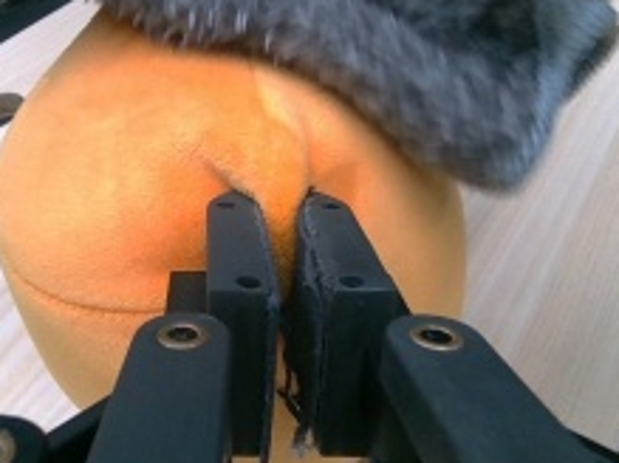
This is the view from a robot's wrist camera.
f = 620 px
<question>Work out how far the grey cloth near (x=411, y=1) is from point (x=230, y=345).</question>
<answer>Taking depth into account, the grey cloth near (x=411, y=1) and point (x=230, y=345) are 3.4 inches apart.</answer>
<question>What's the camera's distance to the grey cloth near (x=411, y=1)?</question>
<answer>The grey cloth near (x=411, y=1) sits 4.9 inches from the camera.</answer>
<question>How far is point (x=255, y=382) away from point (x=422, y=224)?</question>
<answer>Point (x=255, y=382) and point (x=422, y=224) sit about 2.2 inches from each other.</answer>
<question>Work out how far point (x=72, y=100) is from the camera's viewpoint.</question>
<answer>Point (x=72, y=100) is at a depth of 4.5 inches.</answer>
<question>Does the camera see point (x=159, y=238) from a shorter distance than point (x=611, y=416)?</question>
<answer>yes</answer>
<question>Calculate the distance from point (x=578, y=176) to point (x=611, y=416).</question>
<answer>A straight line from point (x=578, y=176) to point (x=611, y=416) would be 4.3 inches long.</answer>
